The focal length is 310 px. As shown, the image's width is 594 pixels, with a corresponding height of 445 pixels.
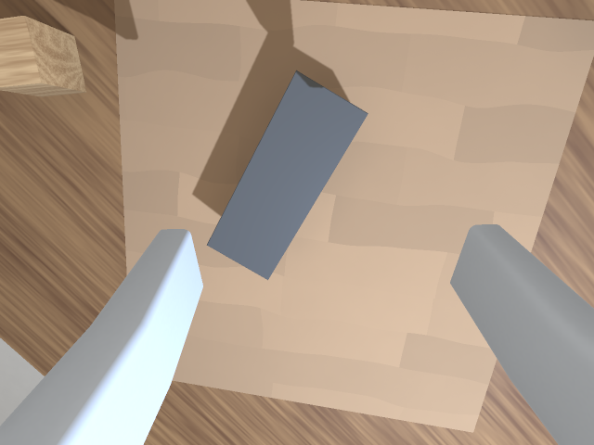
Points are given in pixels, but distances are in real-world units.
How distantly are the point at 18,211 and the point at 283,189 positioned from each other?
0.906 feet

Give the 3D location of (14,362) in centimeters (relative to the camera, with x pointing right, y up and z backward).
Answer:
(-136.8, -67.6, -149.5)

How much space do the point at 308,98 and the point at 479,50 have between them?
0.451 ft

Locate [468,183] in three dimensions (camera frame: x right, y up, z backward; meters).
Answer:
(0.136, 0.031, -0.246)

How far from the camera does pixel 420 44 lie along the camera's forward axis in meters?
0.225

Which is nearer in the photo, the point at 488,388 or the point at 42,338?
the point at 488,388

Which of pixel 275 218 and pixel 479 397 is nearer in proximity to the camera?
pixel 275 218

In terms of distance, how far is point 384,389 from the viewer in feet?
0.990

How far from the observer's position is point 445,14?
21.9 centimetres

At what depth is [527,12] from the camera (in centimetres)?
21.4

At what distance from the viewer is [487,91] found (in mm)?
228

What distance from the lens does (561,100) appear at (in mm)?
224

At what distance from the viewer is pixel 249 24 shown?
0.234 m

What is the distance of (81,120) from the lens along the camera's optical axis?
0.268 m

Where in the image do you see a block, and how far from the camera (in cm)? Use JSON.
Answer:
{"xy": [286, 174], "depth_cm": 20.2}

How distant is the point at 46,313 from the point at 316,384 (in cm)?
29.1

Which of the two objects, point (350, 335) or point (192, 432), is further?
point (192, 432)

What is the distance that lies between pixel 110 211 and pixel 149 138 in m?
0.081
